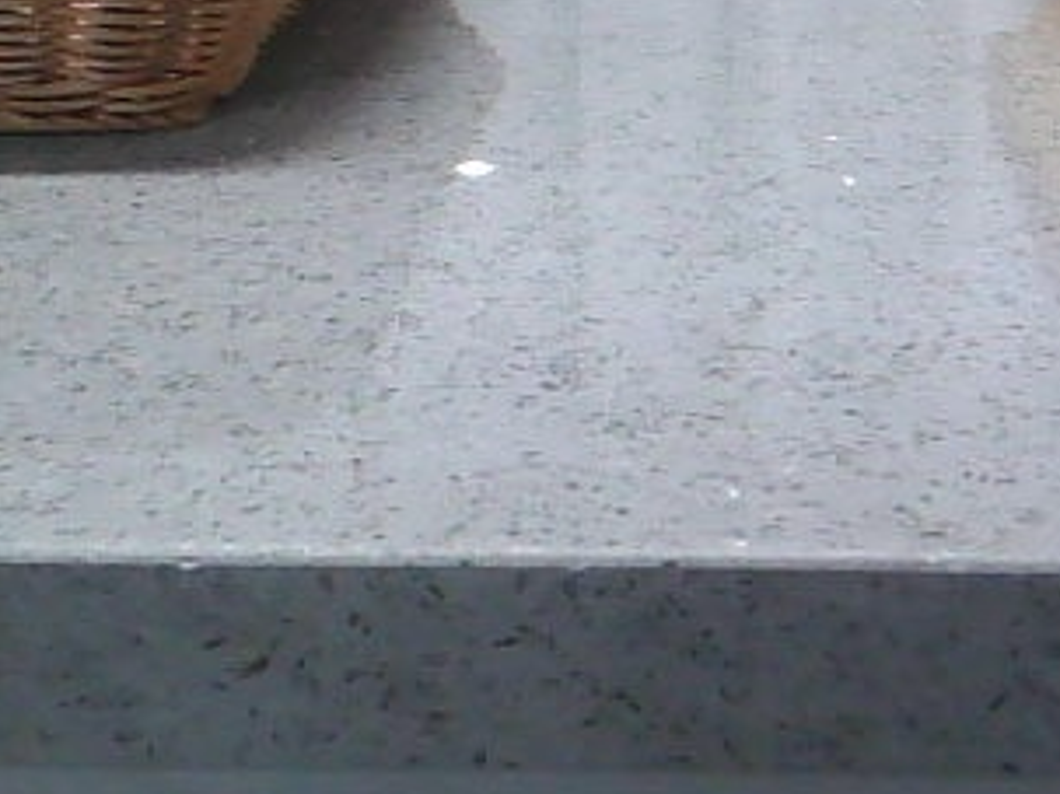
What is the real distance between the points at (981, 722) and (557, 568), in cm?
6.8
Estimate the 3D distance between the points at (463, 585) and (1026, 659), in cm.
8.4
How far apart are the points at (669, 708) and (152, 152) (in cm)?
22.9
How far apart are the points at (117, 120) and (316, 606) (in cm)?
20.1
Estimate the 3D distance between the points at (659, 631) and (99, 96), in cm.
22.7
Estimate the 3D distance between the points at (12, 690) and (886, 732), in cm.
13.3
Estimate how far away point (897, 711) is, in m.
0.259
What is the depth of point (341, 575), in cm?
25.2
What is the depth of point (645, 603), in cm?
25.3
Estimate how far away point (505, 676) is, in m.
0.258
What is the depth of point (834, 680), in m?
0.258
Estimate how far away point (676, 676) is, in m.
0.258
